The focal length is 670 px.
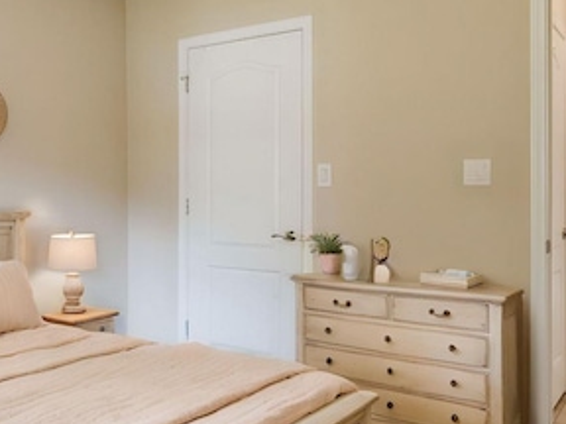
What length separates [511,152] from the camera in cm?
356

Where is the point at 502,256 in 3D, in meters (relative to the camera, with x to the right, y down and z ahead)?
(1.05, 0.22, 3.59)

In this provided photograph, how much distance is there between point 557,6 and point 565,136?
0.78m

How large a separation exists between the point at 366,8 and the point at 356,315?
168 cm

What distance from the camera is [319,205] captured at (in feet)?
13.3

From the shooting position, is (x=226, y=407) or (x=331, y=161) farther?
(x=331, y=161)

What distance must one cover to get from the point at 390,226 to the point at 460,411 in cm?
103

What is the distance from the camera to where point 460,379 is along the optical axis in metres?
3.29

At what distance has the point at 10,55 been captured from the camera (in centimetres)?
382

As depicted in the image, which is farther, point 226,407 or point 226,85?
point 226,85

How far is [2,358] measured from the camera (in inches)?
99.9

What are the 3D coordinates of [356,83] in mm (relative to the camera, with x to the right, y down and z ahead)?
(390, -720, 3927)

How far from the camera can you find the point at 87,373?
246cm

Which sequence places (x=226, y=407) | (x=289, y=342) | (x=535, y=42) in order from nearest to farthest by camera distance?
(x=226, y=407) → (x=535, y=42) → (x=289, y=342)

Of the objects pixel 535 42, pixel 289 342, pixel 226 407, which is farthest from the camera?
pixel 289 342

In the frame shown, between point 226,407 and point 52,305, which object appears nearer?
point 226,407

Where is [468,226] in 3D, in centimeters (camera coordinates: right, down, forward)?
(91, 8, 367)

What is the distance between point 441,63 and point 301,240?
123cm

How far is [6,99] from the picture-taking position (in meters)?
3.79

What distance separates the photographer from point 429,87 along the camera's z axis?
3.75 m

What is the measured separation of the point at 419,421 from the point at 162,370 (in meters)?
1.43

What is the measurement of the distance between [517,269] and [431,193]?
0.56 metres

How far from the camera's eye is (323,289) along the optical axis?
143 inches
